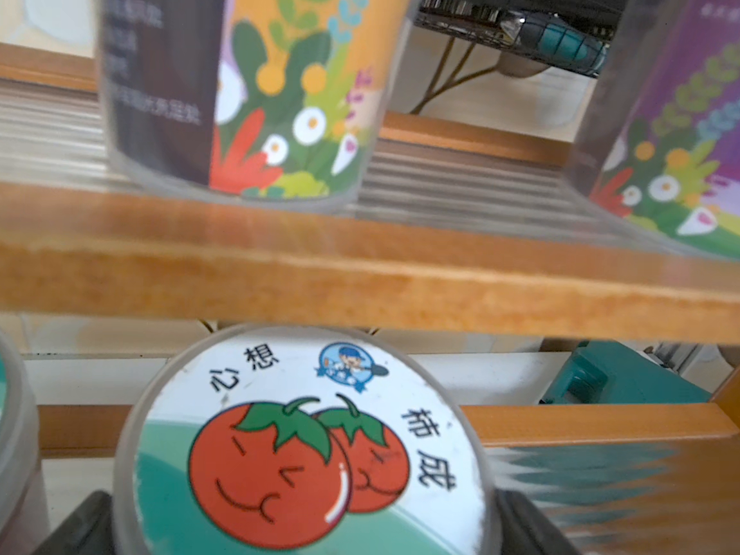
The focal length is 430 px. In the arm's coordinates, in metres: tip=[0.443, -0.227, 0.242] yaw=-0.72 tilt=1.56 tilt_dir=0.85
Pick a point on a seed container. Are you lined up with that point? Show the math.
Seed container: pixel (306, 472)
Going straight down, the gripper lands at: (307, 513)
Gap right in the image ~ -0.004 m
Gap up in the image ~ -0.002 m
Image right, in the arm's axes = (cos(yaw), sin(yaw)) = (cos(-0.72), sin(-0.72)) = (0.752, -0.659)
Image up, in the arm's axes = (-sin(yaw), cos(yaw)) = (0.659, 0.752)
Move = gap right * image right + gap up * image up = -0.004 * (0.752, -0.659) + (-0.002) * (0.659, 0.752) = (-0.004, 0.001) m
Target = tip + move = (0.443, -0.227) + (-0.004, 0.001) = (0.439, -0.226) m
Length of the move = sqrt((-0.004)**2 + 0.001**2) = 0.004 m
Lined up (within 0.02 m)? 0.004 < 0.02, so yes
